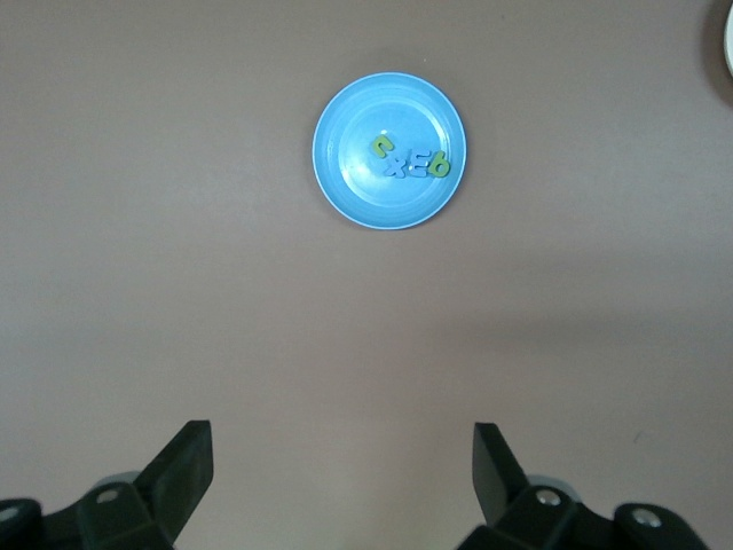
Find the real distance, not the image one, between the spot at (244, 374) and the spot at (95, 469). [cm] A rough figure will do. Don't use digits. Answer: thirty centimetres
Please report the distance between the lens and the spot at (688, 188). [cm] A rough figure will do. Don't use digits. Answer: fifty-eight centimetres
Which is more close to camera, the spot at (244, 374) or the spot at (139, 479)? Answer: the spot at (139, 479)
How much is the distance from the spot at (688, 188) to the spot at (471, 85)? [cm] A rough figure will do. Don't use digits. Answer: thirty-two centimetres
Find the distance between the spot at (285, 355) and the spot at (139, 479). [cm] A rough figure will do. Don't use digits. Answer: fifty-four centimetres
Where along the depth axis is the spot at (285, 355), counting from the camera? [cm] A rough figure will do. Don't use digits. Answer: sixty-five centimetres
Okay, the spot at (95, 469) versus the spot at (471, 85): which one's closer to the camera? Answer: the spot at (471, 85)
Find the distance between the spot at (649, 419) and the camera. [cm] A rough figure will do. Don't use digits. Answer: sixty-two centimetres
